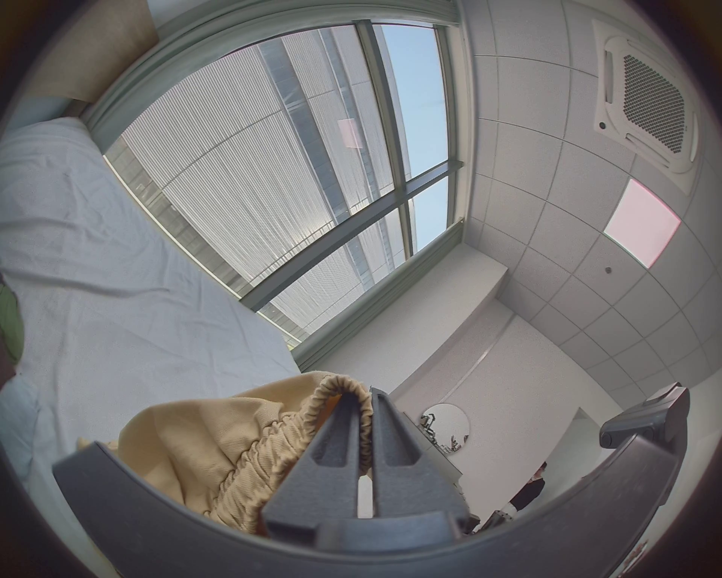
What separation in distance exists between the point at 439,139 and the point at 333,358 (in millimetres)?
2659

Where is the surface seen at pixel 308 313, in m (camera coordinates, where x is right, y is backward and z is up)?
(-0.491, -1.793, -0.224)

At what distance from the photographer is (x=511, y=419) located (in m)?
1.807

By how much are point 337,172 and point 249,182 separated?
2.051 ft

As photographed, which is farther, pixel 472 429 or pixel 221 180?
pixel 472 429

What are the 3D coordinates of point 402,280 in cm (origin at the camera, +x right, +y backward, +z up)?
(47.8, -221.8, 10.3)

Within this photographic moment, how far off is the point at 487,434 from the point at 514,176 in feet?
9.754

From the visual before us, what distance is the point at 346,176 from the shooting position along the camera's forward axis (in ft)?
4.446

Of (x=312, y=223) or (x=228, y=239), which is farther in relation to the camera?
(x=312, y=223)

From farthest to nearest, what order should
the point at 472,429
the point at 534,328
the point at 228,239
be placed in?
1. the point at 534,328
2. the point at 472,429
3. the point at 228,239

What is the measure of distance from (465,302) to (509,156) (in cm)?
165.5

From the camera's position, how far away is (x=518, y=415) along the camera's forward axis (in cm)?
180.4

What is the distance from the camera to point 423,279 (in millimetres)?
2471

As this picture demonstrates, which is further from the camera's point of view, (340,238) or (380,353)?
(380,353)

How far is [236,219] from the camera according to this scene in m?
1.046

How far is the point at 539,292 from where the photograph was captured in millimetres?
1965

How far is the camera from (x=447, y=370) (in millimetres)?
2408

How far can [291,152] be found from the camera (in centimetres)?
102.0

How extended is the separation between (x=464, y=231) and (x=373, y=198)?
1.619m

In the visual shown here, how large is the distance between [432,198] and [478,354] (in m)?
2.153

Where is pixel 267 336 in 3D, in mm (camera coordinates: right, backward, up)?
(-648, -1258, -328)

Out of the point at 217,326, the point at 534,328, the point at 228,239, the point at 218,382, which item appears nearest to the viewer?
the point at 218,382

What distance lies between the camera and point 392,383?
1841 millimetres
